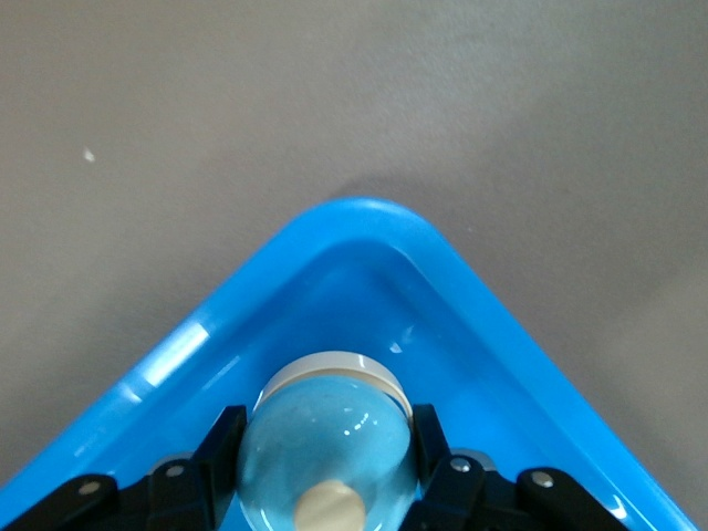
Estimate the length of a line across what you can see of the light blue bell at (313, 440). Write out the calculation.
Actual span ≈ 5.2 cm
Endpoints: (242, 440), (412, 440)
Span in the image = 412 - 242 = 170 px
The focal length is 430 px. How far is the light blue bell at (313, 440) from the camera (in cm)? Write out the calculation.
Distance from the camera = focal length × actual span / span in the image = 430 × 5.2 / 170 = 13.2 cm
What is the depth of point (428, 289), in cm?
15.0
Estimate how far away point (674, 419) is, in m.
0.189
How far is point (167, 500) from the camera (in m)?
0.099
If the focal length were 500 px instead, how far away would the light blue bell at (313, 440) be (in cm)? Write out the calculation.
Distance from the camera = focal length × actual span / span in the image = 500 × 5.2 / 170 = 15.3 cm
